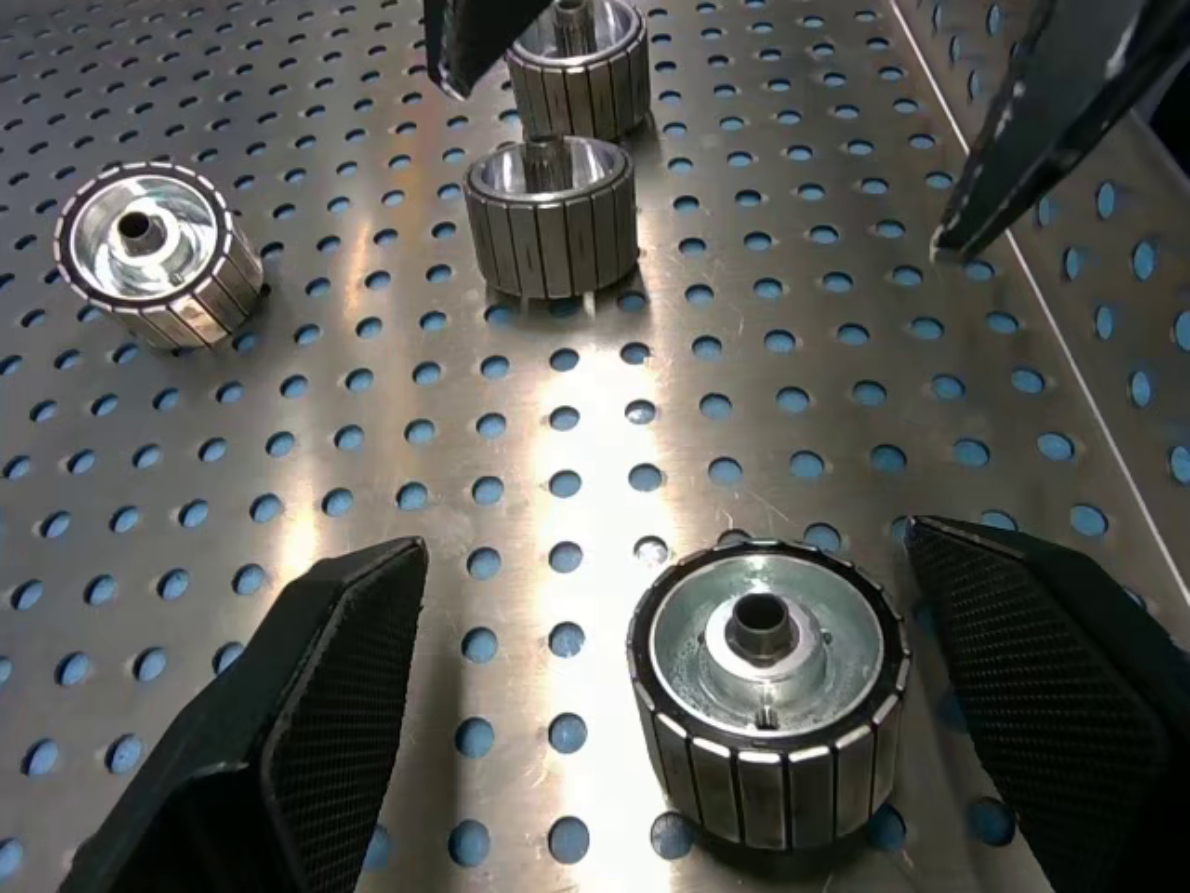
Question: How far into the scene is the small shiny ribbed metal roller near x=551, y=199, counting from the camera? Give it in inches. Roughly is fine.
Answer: 5 inches

